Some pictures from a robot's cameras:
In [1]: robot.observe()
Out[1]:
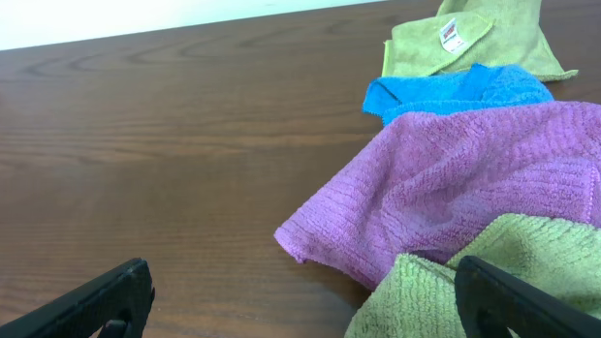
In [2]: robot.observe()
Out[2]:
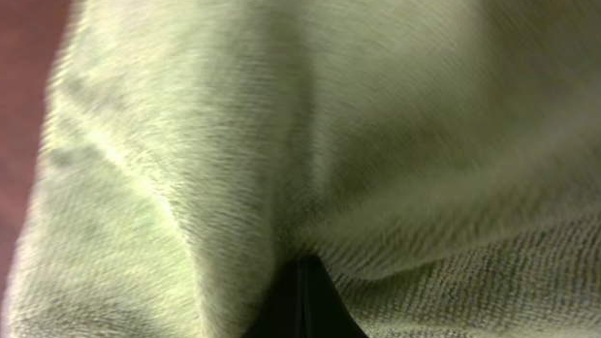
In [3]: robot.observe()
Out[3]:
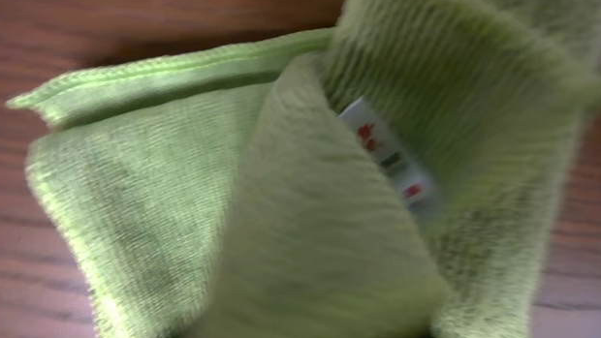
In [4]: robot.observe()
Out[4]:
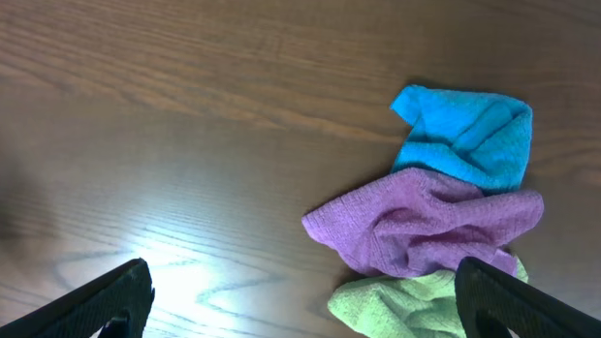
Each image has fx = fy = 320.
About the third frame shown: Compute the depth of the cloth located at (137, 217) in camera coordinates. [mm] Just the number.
102
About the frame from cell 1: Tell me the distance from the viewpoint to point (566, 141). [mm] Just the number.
221
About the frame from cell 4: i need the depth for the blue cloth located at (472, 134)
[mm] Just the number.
369
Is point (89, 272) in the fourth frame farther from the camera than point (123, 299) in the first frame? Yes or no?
yes
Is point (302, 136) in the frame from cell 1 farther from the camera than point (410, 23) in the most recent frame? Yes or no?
no
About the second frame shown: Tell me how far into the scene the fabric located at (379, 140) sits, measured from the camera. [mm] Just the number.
89
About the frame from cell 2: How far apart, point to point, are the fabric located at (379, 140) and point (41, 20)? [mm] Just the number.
103
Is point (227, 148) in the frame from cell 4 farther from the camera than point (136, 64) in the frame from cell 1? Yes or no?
no
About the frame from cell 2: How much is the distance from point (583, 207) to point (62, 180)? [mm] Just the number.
152
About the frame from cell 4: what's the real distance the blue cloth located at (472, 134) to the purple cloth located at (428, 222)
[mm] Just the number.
120
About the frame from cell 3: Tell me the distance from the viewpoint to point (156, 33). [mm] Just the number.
106
